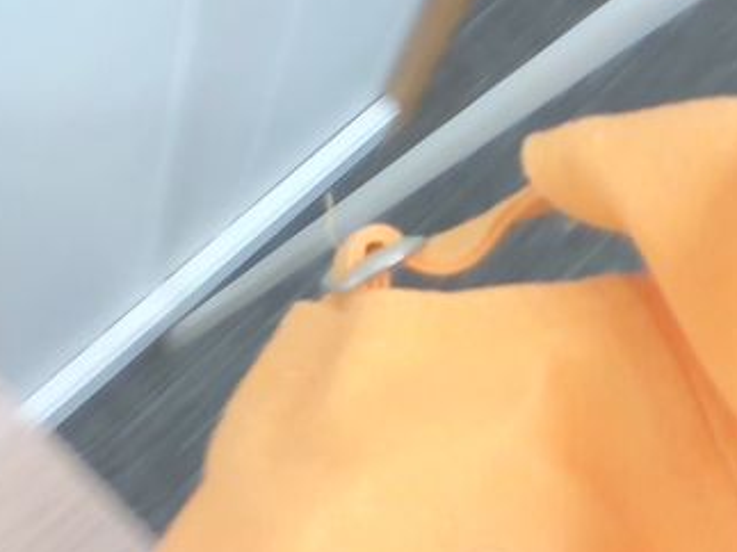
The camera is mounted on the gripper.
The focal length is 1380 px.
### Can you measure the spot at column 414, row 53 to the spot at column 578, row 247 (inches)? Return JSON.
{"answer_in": 14.5}

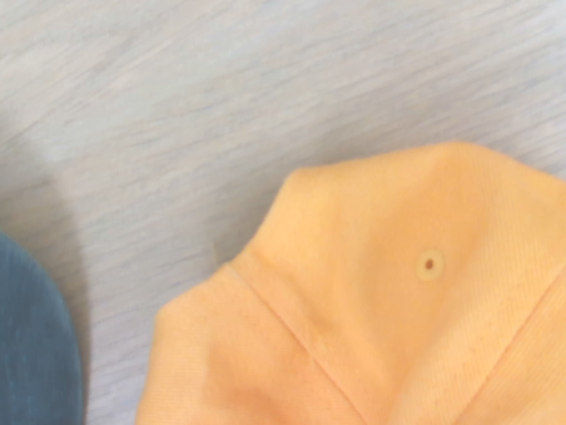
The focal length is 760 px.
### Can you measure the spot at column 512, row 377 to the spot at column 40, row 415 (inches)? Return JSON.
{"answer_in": 5.4}

